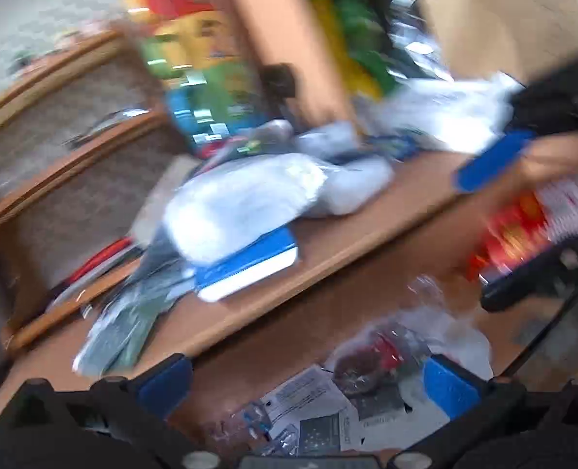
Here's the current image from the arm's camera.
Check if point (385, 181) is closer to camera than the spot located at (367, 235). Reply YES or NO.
NO
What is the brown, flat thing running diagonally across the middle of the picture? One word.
Shelf
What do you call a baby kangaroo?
A joey
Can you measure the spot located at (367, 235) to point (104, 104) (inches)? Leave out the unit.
17.7
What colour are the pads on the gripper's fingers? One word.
Blue
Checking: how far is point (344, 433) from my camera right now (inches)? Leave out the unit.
12.2
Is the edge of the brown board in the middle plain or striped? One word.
Plain
